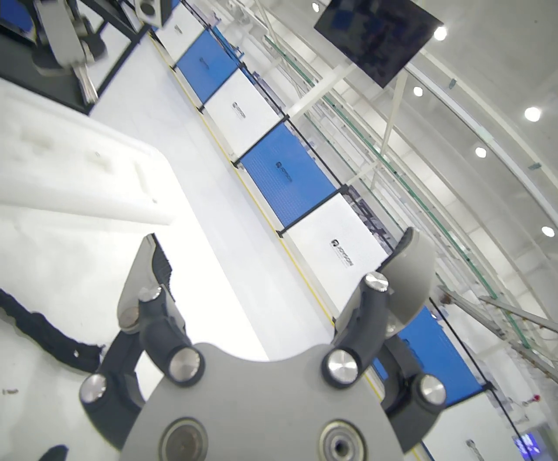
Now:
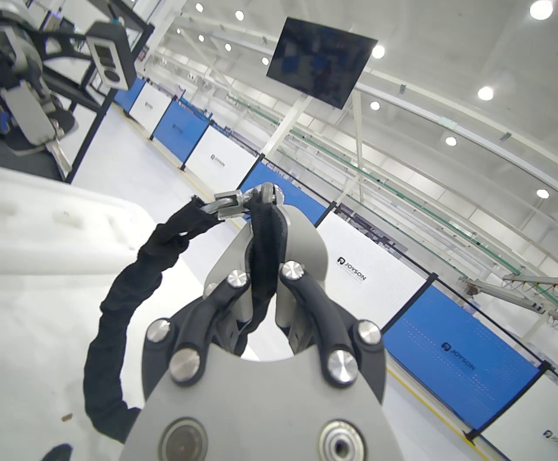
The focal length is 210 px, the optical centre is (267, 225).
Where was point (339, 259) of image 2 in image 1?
[333, 241]
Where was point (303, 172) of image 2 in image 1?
[322, 143]
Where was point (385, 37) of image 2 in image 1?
[449, 20]
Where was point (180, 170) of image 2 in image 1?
[198, 111]
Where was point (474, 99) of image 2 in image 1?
[518, 117]
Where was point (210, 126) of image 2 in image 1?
[239, 69]
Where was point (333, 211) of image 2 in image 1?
[340, 192]
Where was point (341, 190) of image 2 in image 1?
[356, 172]
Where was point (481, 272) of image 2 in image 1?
[461, 286]
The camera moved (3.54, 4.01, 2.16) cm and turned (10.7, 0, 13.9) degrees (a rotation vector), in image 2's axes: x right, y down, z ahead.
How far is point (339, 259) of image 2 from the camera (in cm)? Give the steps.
In image 1: (333, 241)
Lens distortion: small
With the camera's turn undone = (333, 241) rotated by (-10.7, 0, -13.9) degrees = (341, 264)
Disparity in y = 264 - 259 = 5 px, too small to triangulate
Depth ≈ 283.2 cm
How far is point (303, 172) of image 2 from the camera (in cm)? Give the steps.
In image 1: (322, 143)
Lens distortion: small
With the camera's turn undone = (322, 143) rotated by (-10.7, 0, -13.9) degrees = (303, 175)
Disparity in y = 175 - 172 = 3 px, too small to triangulate
Depth ≈ 488.8 cm
